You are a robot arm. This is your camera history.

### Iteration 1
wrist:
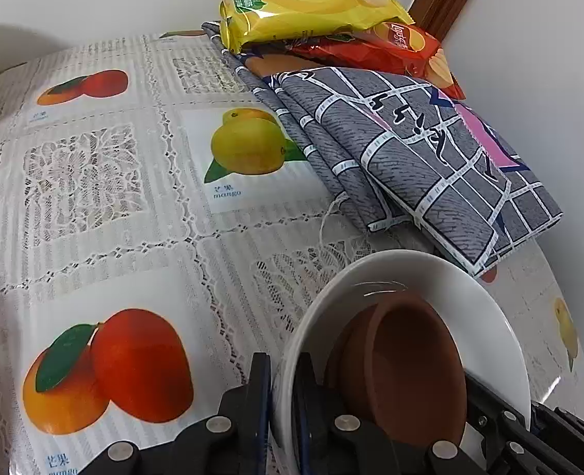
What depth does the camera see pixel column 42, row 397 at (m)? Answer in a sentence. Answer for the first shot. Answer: Measured from the camera, pixel column 42, row 397 is 0.094 meters away.

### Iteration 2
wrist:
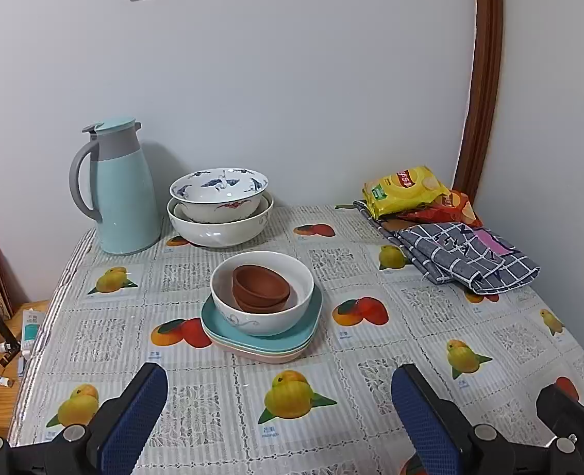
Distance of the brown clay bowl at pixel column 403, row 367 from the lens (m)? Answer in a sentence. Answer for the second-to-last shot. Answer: Measured from the camera, the brown clay bowl at pixel column 403, row 367 is 0.121 meters away.
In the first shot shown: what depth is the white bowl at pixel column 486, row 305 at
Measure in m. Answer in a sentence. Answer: The white bowl at pixel column 486, row 305 appears at a camera distance of 0.127 meters.
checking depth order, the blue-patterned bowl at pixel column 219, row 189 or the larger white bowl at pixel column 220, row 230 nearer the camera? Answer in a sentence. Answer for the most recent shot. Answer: In the depth comparison of the blue-patterned bowl at pixel column 219, row 189 and the larger white bowl at pixel column 220, row 230, the closer one is the larger white bowl.
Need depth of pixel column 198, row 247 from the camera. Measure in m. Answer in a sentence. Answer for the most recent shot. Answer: The photo places pixel column 198, row 247 at a depth of 0.556 meters.
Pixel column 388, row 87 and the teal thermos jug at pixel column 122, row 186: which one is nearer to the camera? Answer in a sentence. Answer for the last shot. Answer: Of the teal thermos jug at pixel column 122, row 186 and pixel column 388, row 87, the one nearer the lens is the teal thermos jug at pixel column 122, row 186.
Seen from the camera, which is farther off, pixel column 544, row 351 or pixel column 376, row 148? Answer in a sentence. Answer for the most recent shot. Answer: Given pixel column 544, row 351 and pixel column 376, row 148, the farther one from the lens is pixel column 376, row 148.
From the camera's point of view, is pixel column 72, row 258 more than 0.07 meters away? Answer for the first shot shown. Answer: Yes
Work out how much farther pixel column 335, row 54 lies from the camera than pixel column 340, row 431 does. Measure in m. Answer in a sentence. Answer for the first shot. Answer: Subtracting the depth of pixel column 340, row 431 from that of pixel column 335, row 54 gives 0.224 meters.
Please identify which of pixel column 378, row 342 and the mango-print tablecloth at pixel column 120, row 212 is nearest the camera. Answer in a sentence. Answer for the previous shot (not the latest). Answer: From the camera's viewpoint, the closer of pixel column 378, row 342 and the mango-print tablecloth at pixel column 120, row 212 is pixel column 378, row 342.
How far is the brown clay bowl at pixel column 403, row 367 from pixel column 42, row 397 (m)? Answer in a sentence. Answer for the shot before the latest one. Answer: distance from the brown clay bowl at pixel column 403, row 367 to pixel column 42, row 397 is roughly 0.162 meters
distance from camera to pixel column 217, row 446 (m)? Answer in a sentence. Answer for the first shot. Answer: Along the camera's viewing axis, pixel column 217, row 446 is 0.064 meters out.
